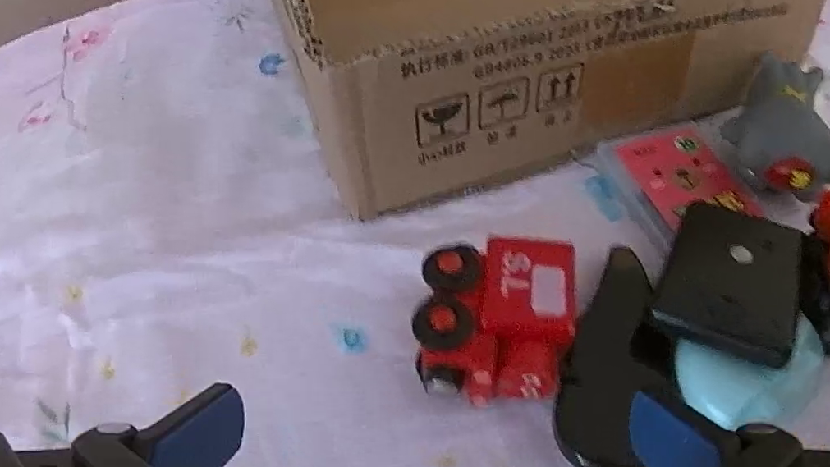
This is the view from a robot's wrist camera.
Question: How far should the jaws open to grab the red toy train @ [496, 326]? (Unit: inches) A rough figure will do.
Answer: ~2 in

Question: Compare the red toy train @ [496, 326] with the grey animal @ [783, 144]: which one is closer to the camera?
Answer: the red toy train

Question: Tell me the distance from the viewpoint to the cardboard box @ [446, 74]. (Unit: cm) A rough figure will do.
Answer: ~20 cm

